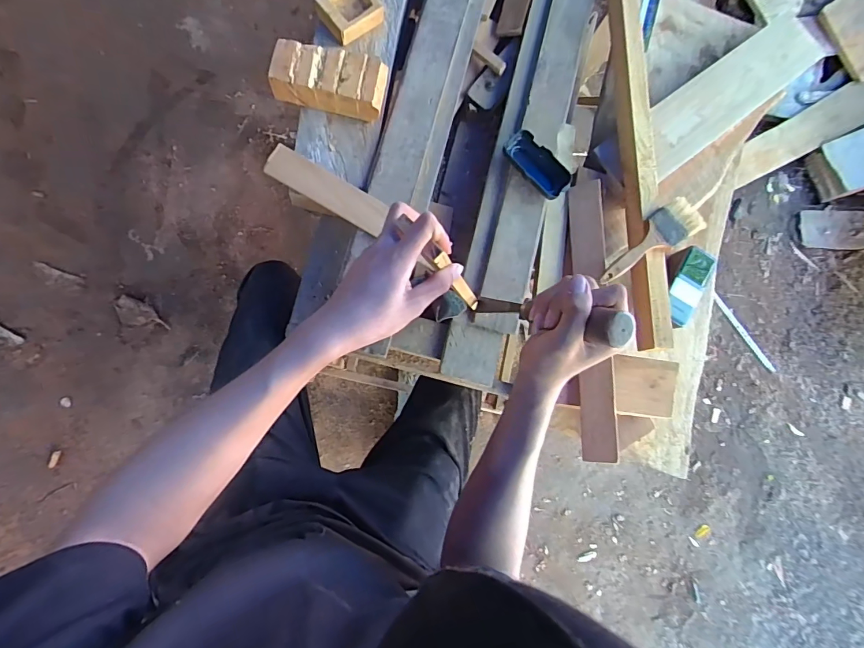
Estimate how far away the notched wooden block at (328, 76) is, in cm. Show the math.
Opposite edges: (270, 63), (386, 92)
True span ≈ 16.9 cm
Span in pixels = √((386 - 270)² + (92 - 63)²) = 120 px
Focal length ≈ 420 px
Distance from the camera = focal length × true span / span in pixels = 420 × 16.9 / 120 = 59.1 cm
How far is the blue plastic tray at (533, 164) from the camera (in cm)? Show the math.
Opposite edges: (511, 137), (563, 190)
True span ≈ 11.6 cm
Span in pixels = √((563 - 511)² + (190 - 137)²) = 74 px
Distance from the camera = focal length × true span / span in pixels = 420 × 11.6 / 74 = 65.8 cm
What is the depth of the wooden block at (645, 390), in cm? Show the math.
Opposite edges: (614, 386), (676, 386)
True span ≈ 9.1 cm
Span in pixels = 676 - 614 = 62 px
Distance from the camera = focal length × true span / span in pixels = 420 × 9.1 / 62 = 61.6 cm
